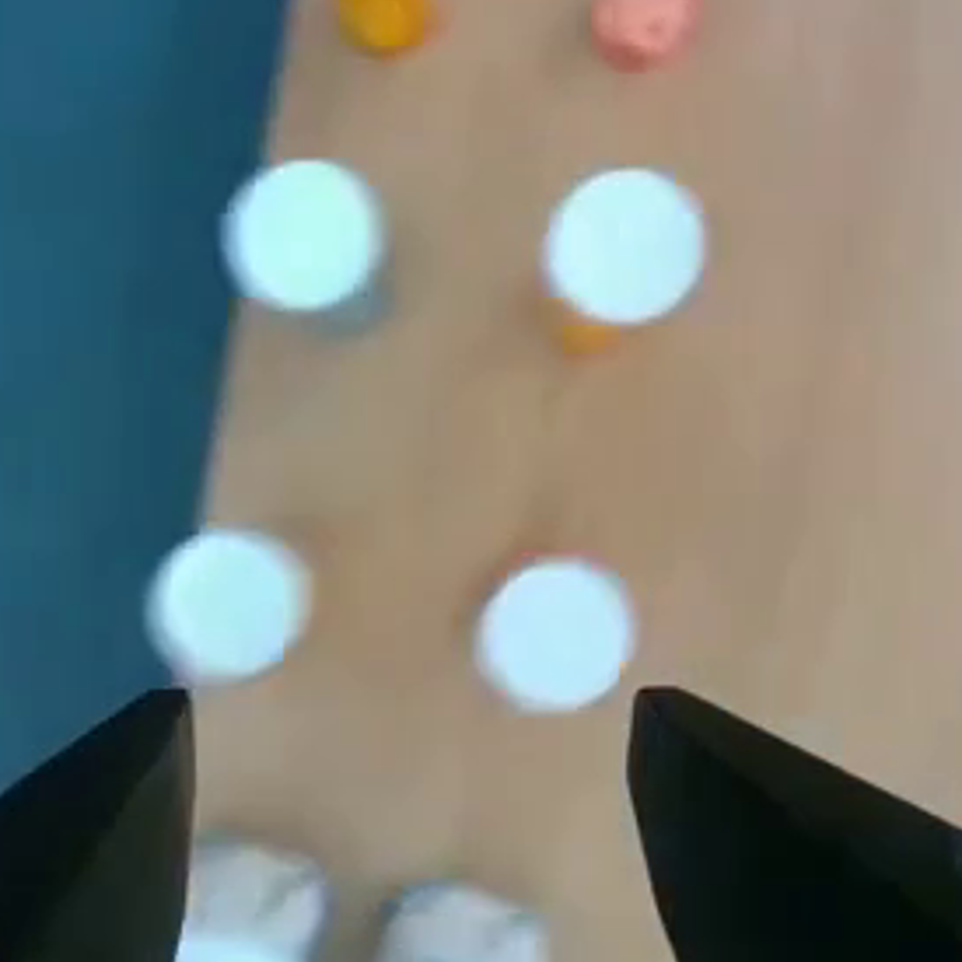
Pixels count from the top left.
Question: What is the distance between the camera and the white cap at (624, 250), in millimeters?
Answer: 198 mm

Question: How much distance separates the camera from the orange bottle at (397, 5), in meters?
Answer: 0.236 m

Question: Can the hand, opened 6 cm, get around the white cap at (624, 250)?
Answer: Yes

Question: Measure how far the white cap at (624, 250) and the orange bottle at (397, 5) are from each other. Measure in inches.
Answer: 3.2 in

